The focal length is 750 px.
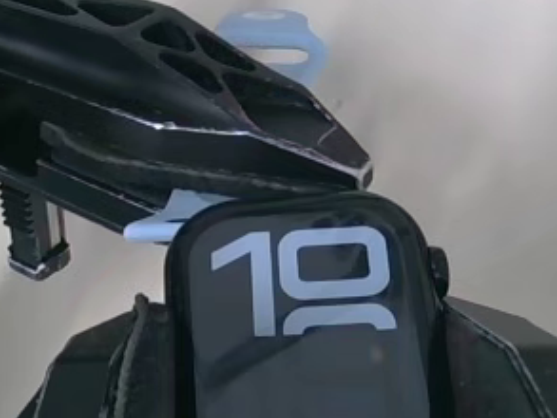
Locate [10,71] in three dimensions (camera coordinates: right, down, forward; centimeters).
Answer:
(-4.3, -2.2, 11.8)

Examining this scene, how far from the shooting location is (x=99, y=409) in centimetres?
6.8

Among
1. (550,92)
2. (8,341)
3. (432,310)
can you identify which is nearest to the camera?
(432,310)

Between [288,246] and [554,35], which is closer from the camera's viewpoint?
[288,246]

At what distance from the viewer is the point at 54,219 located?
158 millimetres

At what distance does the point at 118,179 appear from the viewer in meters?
0.119

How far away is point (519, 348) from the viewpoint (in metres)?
0.077

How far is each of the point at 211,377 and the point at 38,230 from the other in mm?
80

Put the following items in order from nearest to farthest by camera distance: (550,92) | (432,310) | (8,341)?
(432,310) → (550,92) → (8,341)

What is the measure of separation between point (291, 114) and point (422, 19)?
10.5cm

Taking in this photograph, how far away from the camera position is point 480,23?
0.631 ft

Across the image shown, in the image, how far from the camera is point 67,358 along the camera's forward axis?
7.8 cm

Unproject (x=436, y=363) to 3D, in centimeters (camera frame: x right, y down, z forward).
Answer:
(1.9, 1.9, 9.4)

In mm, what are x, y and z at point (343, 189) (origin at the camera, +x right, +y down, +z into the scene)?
(9, -3, 113)

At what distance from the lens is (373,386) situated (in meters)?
0.092

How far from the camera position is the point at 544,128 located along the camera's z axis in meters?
0.175

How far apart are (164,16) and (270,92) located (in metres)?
0.021

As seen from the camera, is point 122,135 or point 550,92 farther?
point 550,92

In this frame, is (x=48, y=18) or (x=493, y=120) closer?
(x=48, y=18)

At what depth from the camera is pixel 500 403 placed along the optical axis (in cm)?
7.7

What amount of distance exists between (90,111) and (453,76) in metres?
0.110

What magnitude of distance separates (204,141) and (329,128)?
0.019 metres
